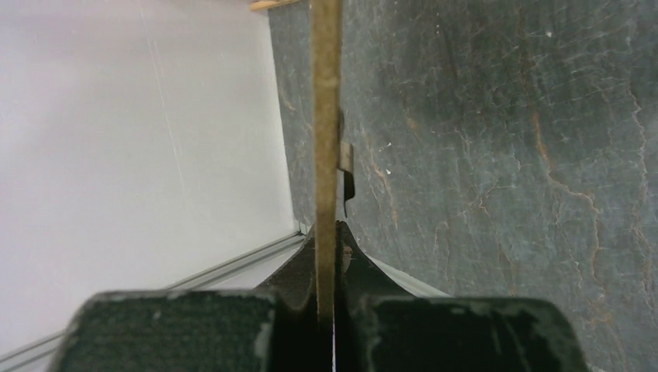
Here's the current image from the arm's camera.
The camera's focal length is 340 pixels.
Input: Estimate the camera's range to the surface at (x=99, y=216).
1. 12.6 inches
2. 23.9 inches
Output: 2
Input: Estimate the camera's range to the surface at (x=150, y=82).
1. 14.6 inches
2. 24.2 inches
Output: 2
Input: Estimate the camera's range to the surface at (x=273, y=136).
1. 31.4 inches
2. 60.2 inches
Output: 1
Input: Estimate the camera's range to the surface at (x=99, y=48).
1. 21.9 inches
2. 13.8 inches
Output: 1
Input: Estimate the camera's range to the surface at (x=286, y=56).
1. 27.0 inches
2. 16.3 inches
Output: 1
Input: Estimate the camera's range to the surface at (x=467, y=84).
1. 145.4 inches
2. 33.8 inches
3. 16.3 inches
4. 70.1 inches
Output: 3
